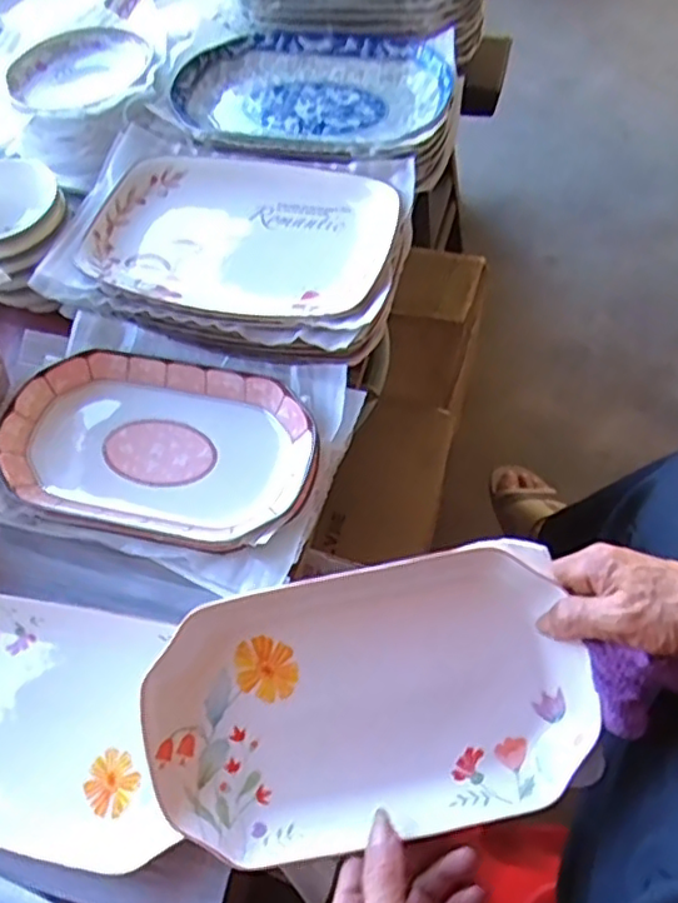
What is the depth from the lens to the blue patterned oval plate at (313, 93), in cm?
79.4
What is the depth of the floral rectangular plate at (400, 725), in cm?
47.7
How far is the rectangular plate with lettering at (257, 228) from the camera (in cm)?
70.7
